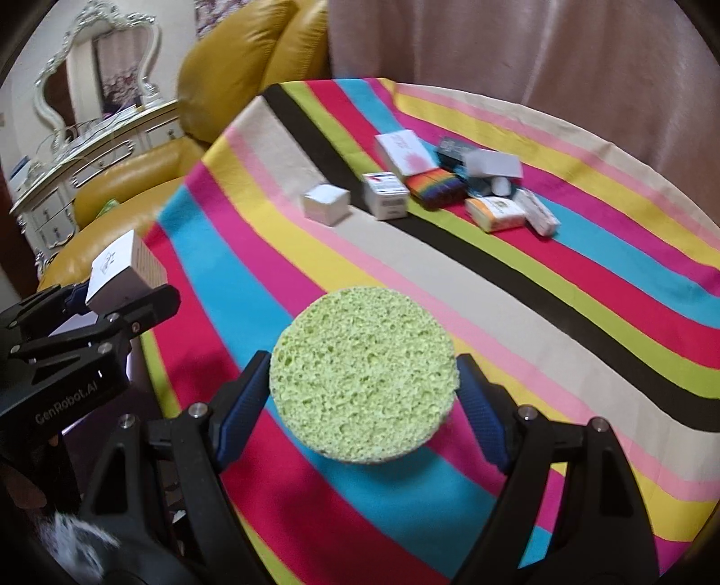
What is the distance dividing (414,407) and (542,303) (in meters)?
0.229

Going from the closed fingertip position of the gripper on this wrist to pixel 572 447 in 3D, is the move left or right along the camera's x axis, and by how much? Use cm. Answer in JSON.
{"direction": "right", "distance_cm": 6.4}

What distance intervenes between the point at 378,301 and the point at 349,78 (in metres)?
0.524

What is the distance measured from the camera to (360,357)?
0.348 feet

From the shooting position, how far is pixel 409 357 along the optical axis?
107 millimetres

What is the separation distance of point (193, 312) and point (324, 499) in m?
0.208

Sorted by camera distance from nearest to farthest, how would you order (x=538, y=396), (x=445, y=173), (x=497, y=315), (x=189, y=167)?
(x=538, y=396) < (x=497, y=315) < (x=445, y=173) < (x=189, y=167)

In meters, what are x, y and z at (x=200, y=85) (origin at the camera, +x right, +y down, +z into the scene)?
(-0.388, -0.467, 0.440)

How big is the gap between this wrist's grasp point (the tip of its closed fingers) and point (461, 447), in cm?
10.5

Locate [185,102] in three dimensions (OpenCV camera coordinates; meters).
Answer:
(-0.547, -0.548, 0.573)

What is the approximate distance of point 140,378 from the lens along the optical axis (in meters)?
0.182

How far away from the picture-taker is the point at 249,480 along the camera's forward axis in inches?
5.47

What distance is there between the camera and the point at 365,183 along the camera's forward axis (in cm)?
36.4

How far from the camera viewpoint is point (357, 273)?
10.92 inches

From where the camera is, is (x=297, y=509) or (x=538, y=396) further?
(x=538, y=396)

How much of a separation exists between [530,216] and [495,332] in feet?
0.683

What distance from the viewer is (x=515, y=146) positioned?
0.380 m

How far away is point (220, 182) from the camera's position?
1.124 feet

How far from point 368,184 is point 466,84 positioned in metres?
0.313

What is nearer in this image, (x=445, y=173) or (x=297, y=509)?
(x=297, y=509)

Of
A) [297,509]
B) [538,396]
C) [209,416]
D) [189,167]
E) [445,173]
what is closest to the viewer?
[209,416]

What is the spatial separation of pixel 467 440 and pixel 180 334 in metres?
0.261

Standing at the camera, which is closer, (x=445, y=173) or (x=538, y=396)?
(x=538, y=396)

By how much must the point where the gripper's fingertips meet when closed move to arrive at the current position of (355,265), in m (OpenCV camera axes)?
(-0.012, -0.055, 0.157)

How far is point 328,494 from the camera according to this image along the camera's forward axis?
0.450 ft

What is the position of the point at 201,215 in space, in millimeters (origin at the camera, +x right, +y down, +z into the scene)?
(-234, -96, 338)

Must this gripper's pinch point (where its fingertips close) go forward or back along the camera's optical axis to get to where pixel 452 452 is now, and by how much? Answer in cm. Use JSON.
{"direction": "forward", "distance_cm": 2.7}
